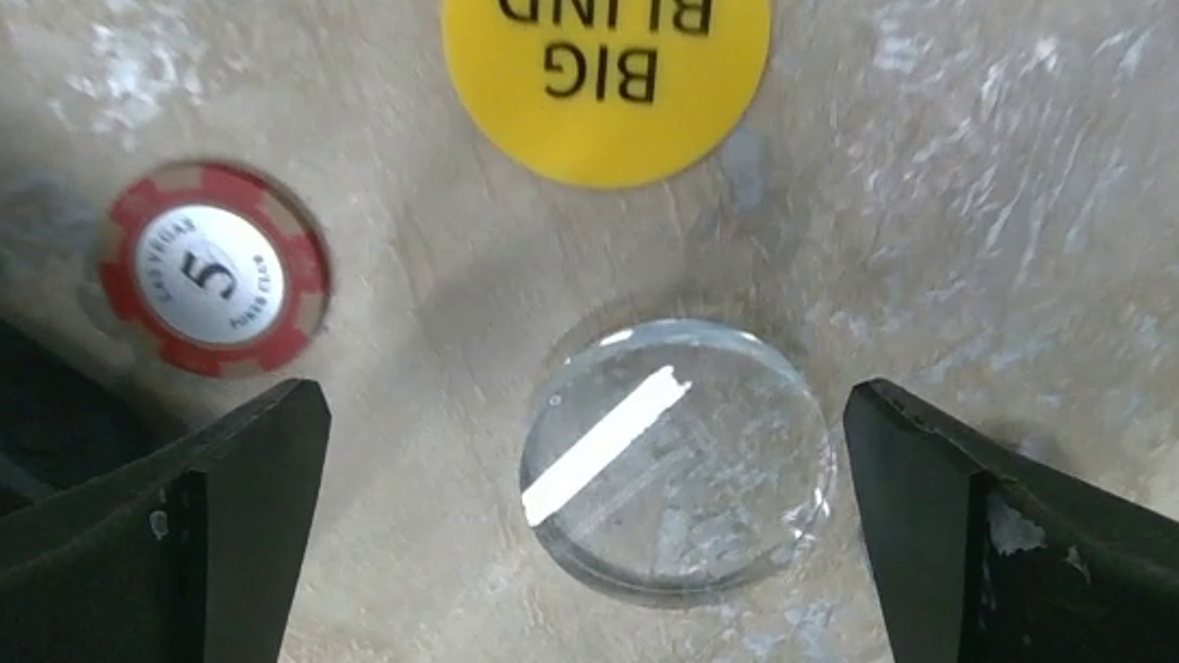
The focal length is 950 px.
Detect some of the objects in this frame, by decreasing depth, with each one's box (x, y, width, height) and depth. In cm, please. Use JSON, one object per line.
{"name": "clear plastic disc", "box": [522, 318, 312, 286], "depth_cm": 17.5}
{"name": "red poker chip", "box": [100, 162, 229, 215], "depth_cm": 16.5}

